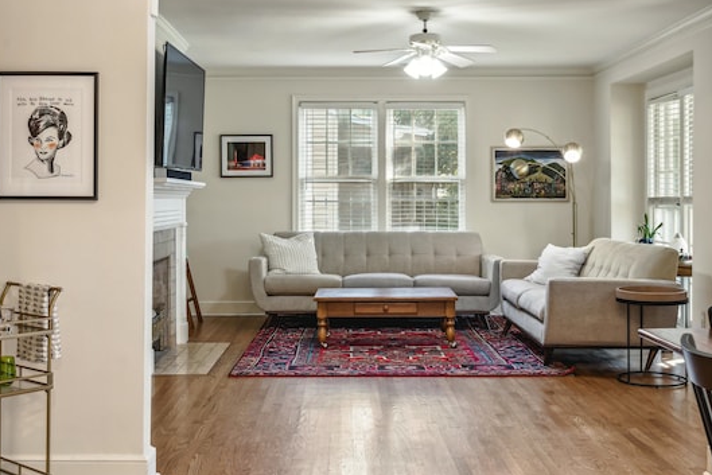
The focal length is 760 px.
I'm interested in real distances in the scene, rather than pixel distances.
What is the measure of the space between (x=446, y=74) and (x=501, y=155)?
1.03 metres

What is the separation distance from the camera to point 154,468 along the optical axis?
3.31 meters

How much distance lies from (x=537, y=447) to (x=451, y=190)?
4.65 m

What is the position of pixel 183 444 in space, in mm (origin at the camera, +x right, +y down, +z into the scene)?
(-849, 1022, 3758)

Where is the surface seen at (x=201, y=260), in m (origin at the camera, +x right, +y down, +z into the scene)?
(-1.63, 0.24, 8.01)

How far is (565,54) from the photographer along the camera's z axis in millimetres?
7103

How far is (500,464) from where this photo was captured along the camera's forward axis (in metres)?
3.42

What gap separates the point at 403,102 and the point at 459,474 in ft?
17.3

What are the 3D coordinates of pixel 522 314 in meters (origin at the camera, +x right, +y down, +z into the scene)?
(1.35, 0.62, 6.07)

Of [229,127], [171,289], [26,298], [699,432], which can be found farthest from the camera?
[229,127]

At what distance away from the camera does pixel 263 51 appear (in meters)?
6.96

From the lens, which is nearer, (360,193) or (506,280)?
(506,280)

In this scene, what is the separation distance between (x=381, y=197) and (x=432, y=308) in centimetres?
224

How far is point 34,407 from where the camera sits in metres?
3.19

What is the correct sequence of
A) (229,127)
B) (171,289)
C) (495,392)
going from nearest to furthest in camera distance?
(495,392) < (171,289) < (229,127)

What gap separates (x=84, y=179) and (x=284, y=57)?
170 inches

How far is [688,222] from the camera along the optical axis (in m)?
6.39

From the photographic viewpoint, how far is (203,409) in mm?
4377

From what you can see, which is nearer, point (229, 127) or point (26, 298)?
point (26, 298)

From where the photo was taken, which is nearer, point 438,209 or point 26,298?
point 26,298

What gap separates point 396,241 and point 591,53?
8.62 feet

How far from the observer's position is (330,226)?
8046mm

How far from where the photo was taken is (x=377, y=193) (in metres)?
8.05
